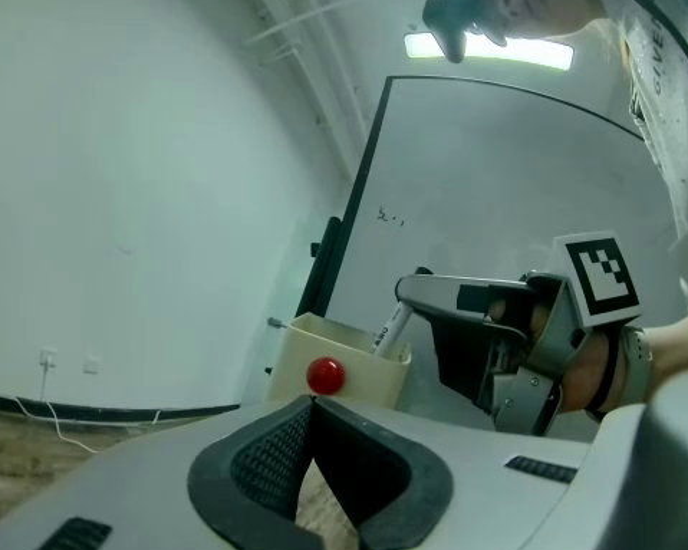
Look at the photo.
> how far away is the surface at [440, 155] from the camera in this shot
38.8cm.
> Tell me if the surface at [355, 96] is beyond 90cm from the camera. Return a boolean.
True
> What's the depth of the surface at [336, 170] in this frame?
282.8cm.
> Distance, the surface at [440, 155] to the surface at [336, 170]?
273.2cm.
